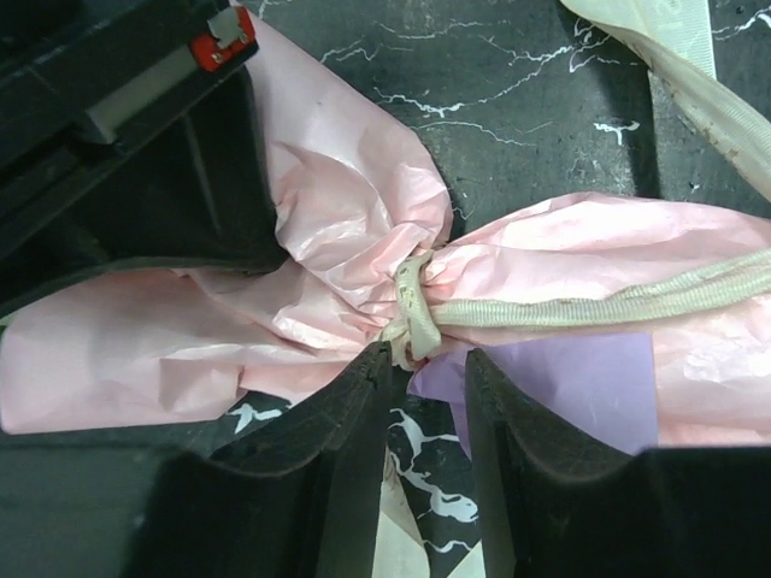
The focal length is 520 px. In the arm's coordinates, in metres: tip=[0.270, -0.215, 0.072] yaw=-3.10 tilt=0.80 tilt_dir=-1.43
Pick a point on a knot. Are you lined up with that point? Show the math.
Knot: at (412, 336)
Spot straight below the gripper: (425, 355)
Gap right in the image ≈ -0.004 m
Gap up in the image ≈ 0.005 m
Image right, in the arm's axes = (cos(yaw), sin(yaw)) = (cos(-3.10), sin(-3.10)) = (-0.999, -0.042)
Image up, in the arm's axes = (-sin(yaw), cos(yaw)) = (0.042, -0.999)
Move = gap right · image right + gap up · image up = -0.004 · (-0.999, -0.042) + 0.005 · (0.042, -0.999) = (0.004, -0.005) m
New position = tip + move = (0.270, -0.215) + (0.004, -0.005) = (0.274, -0.220) m
Distance to move = √(0.004² + (-0.005)²) = 0.006 m
Lined up (within 0.02 m)? 0.006 < 0.02, so yes
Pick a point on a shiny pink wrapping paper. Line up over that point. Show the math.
Shiny pink wrapping paper: at (140, 349)
Spot straight below the gripper: (425, 355)
Gap right in the image ≈ -0.091 m
Gap up in the image ≈ -0.001 m
Image right, in the arm's axes = (cos(yaw), sin(yaw)) = (cos(-3.10), sin(-3.10)) = (-0.999, -0.042)
Image up, in the arm's axes = (-sin(yaw), cos(yaw)) = (0.042, -0.999)
Move = gap right · image right + gap up · image up = -0.091 · (-0.999, -0.042) + (-0.001) · (0.042, -0.999) = (0.091, 0.005) m
New position = tip + move = (0.270, -0.215) + (0.091, 0.005) = (0.361, -0.210) m
Distance to move = √(0.091² + 0.005²) = 0.091 m
Lined up already (within 0.02 m)? 0.091 ≥ 0.02, so no
